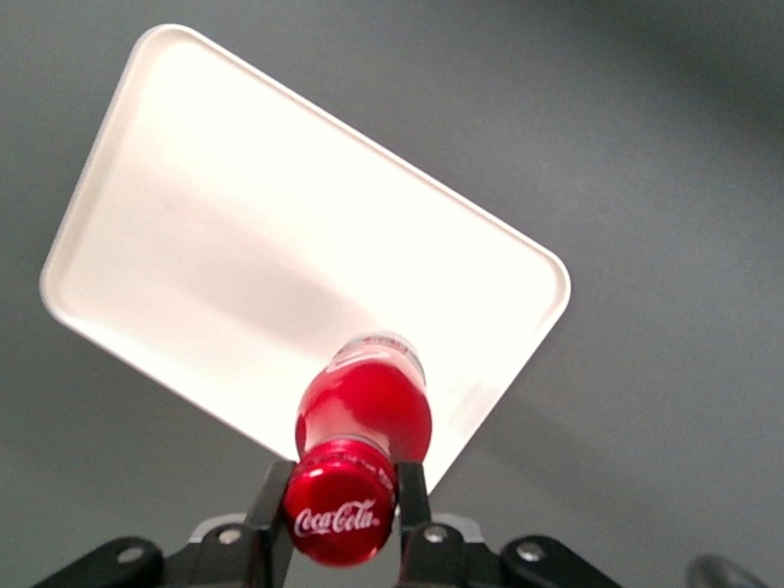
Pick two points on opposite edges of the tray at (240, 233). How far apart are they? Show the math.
Real span ≈ 36.5 cm
Edge pixels: (90, 153), (494, 403)
Apparent span = √((494 - 90)² + (403 - 153)²) = 475 px
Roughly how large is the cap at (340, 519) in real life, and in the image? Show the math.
Real span ≈ 2.9 cm
Edge pixels: (340, 438), (340, 566)
Apparent span = 566 - 438 = 128 px
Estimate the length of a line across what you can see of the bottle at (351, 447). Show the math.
Real span ≈ 4.1 cm
Edge pixels: (295, 438), (422, 459)
Apparent span = √((422 - 295)² + (459 - 438)²) = 129 px
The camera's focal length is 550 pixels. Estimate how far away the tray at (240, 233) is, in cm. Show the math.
Depth = focal length · real span / apparent span = 550 · 36.5 / 475 = 42.3 cm
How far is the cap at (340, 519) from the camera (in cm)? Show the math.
Depth = focal length · real span / apparent span = 550 · 2.9 / 128 = 12.5 cm
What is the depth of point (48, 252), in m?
0.43
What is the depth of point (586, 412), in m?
0.42
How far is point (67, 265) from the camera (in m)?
0.43
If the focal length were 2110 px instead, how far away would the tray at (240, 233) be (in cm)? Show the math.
Depth = focal length · real span / apparent span = 2110 · 36.5 / 475 = 162.1 cm
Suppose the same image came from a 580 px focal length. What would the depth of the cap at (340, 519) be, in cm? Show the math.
Depth = focal length · real span / apparent span = 580 · 2.9 / 128 = 13.1 cm
